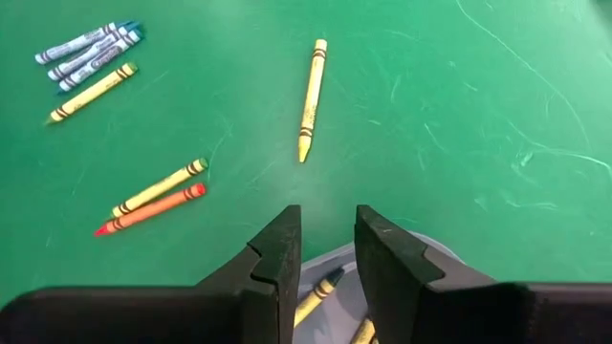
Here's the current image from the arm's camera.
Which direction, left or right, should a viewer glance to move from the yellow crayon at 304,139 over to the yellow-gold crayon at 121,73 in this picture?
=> Left.
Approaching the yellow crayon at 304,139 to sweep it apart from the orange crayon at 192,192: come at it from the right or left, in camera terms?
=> Left.
